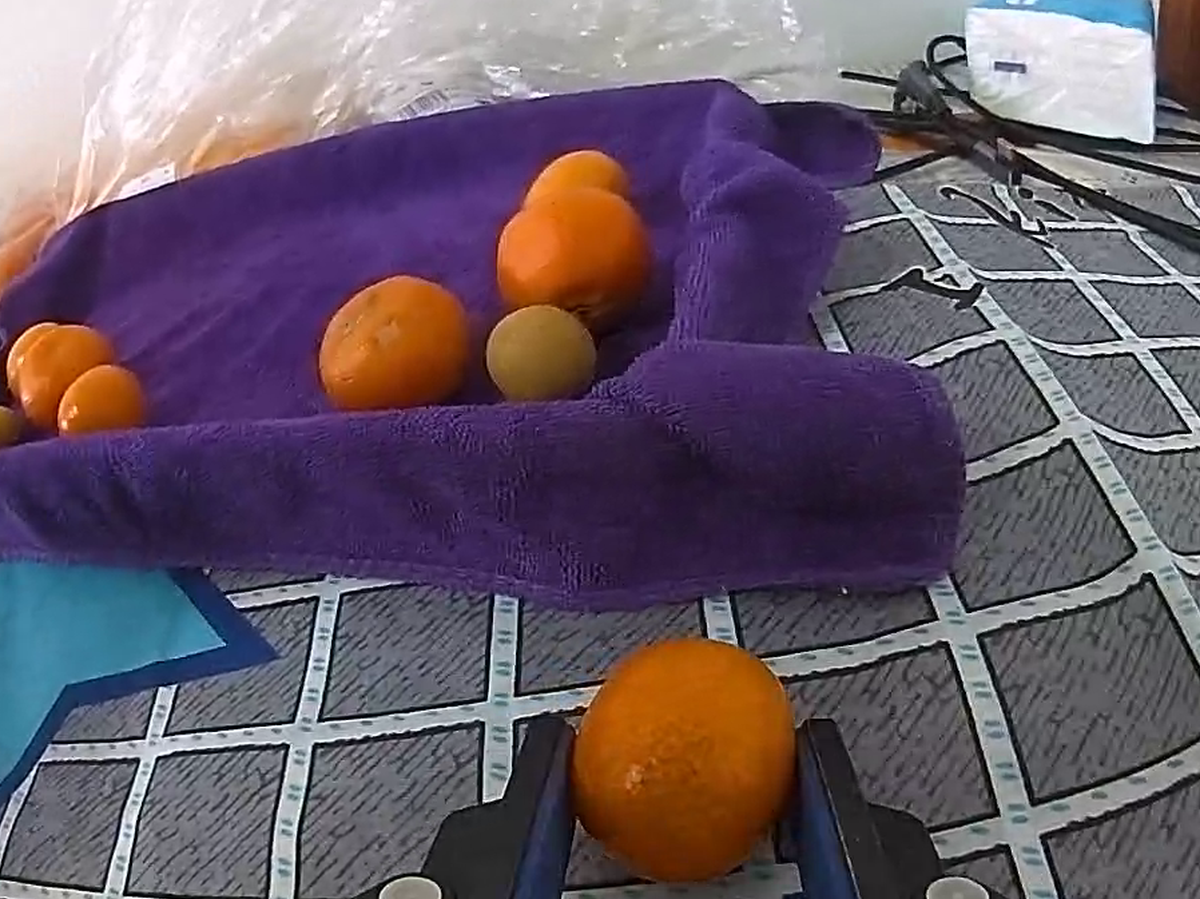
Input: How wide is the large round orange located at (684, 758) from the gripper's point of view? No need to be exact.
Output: 3 cm
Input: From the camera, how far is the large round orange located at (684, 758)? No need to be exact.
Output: 10 cm
